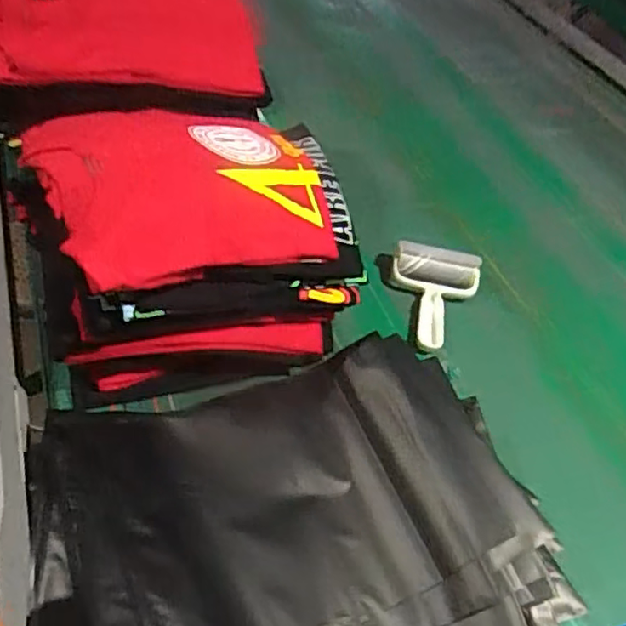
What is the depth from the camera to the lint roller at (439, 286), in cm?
83.7
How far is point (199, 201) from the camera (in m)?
0.589
